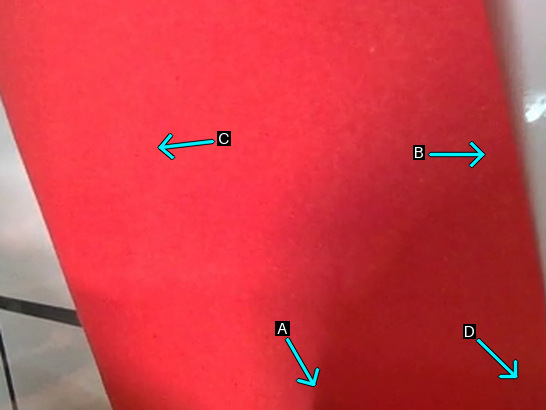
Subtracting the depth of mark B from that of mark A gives twenty-five millimetres.
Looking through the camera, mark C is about one hundred six millimetres away.
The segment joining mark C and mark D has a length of sixty-six millimetres.
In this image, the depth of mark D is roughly seventy millimetres.
